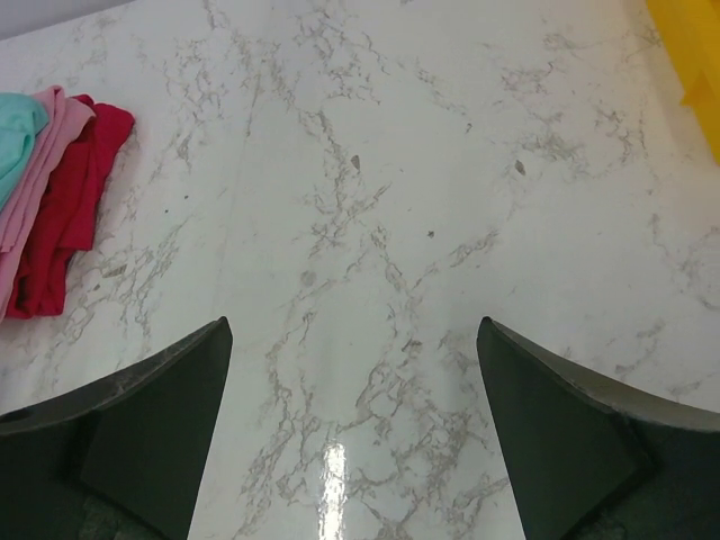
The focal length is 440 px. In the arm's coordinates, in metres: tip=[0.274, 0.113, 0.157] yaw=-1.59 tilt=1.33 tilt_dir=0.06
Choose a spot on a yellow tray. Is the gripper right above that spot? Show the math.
Yellow tray: at (689, 23)
Going straight down, the gripper lands at: (426, 400)
Gap right in the picture: about 0.183 m
Gap up in the picture: about 0.201 m
Picture right, in the arm's axes = (cos(yaw), sin(yaw)) = (cos(-1.59), sin(-1.59)) = (-0.019, -1.000)
Picture up, in the arm's axes = (-sin(yaw), cos(yaw)) = (1.000, -0.019)
Move = gap right * picture right + gap up * picture up = 0.183 * (-0.019, -1.000) + 0.201 * (1.000, -0.019) = (0.198, -0.187) m
Target = tip + move = (0.274, 0.113) + (0.198, -0.187) = (0.472, -0.074) m
Length of the move = sqrt(0.198^2 + (-0.187)^2) = 0.272 m
Lined up (within 0.02 m)? 0.272 >= 0.02, so no
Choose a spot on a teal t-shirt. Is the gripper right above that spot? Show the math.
Teal t-shirt: at (24, 117)
Going straight down, the gripper lands at: (426, 400)
Gap right in the picture: about -0.305 m
Gap up in the picture: about 0.232 m
Picture right, in the arm's axes = (cos(yaw), sin(yaw)) = (cos(-1.59), sin(-1.59)) = (-0.019, -1.000)
Picture up, in the arm's axes = (-sin(yaw), cos(yaw)) = (1.000, -0.019)
Move = gap right * picture right + gap up * picture up = -0.305 * (-0.019, -1.000) + 0.232 * (1.000, -0.019) = (0.238, 0.301) m
Target = tip + move = (0.274, 0.113) + (0.238, 0.301) = (0.512, 0.414) m
Length of the move = sqrt(0.238^2 + 0.301^2) = 0.384 m
Lined up (within 0.02 m)? 0.384 >= 0.02, so no
